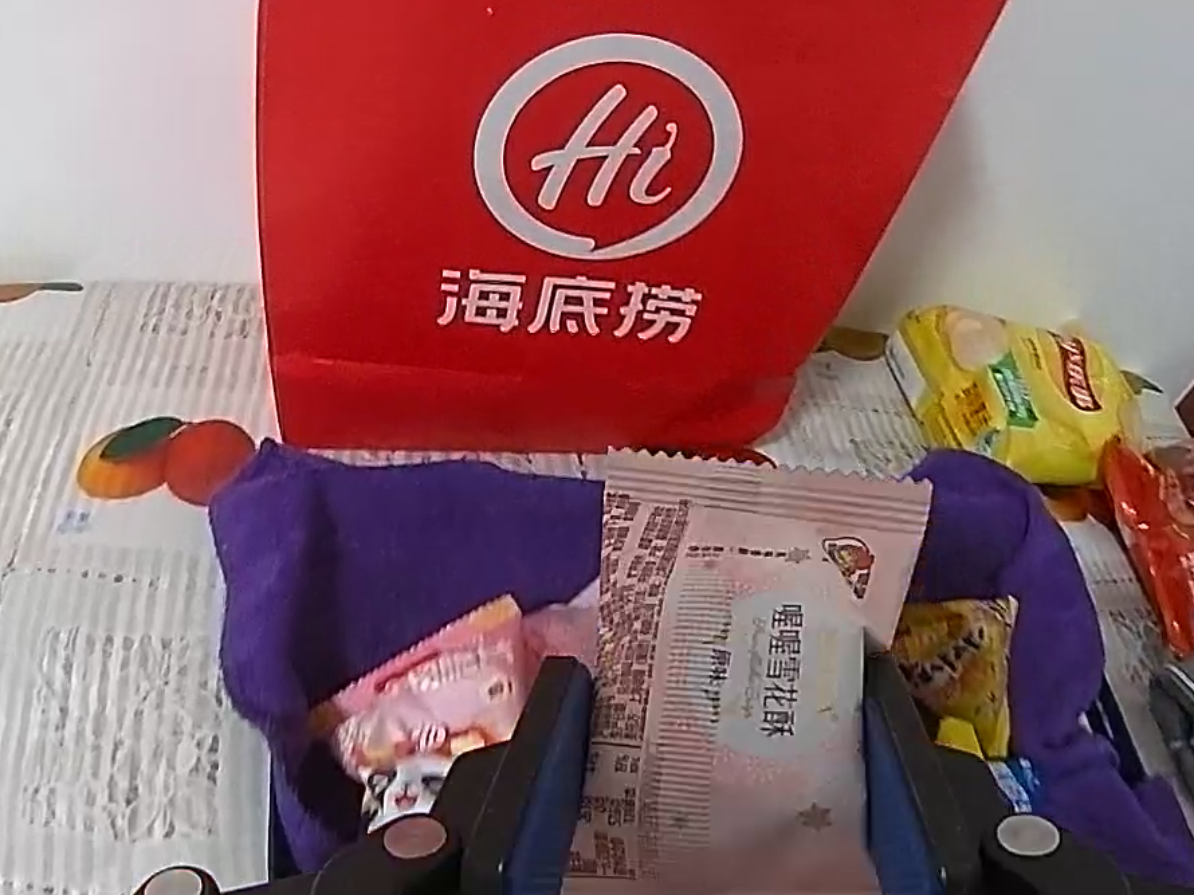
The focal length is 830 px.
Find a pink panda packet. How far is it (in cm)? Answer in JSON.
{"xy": [749, 589], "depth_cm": 11.6}
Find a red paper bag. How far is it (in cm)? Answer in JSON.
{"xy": [615, 50], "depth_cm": 21.6}
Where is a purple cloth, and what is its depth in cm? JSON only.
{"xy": [346, 565], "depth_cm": 27.0}
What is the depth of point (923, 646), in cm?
29.9
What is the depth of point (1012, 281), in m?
0.50
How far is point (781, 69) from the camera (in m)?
0.23
